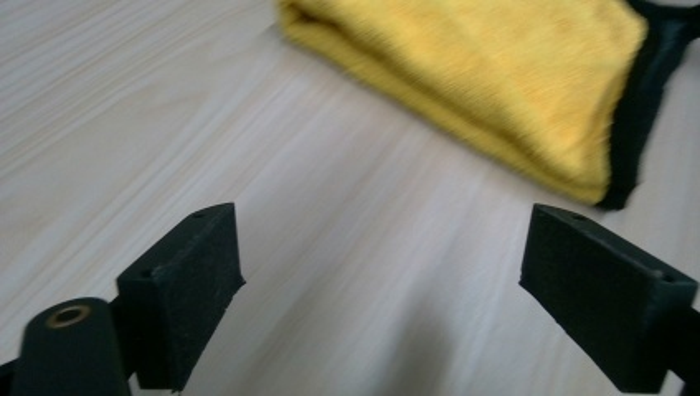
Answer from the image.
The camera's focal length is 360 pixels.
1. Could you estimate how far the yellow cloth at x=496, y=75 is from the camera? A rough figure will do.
Roughly 0.17 m.
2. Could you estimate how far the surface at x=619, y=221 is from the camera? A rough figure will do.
Roughly 0.16 m.
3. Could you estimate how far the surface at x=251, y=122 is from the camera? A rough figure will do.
Roughly 0.16 m.
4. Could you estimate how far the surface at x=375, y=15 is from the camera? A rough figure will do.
Roughly 0.17 m.
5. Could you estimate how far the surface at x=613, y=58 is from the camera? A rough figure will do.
Roughly 0.20 m.
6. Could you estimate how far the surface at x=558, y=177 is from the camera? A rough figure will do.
Roughly 0.16 m.
